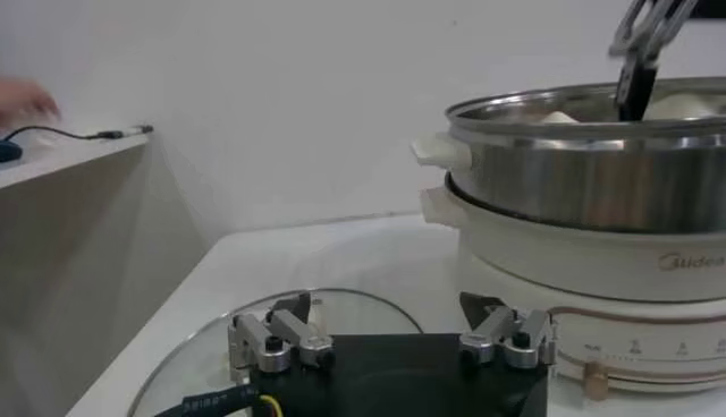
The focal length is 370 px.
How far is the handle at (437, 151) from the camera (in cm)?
33.8
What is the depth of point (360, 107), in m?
0.648
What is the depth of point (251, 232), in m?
0.719
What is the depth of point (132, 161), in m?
0.680
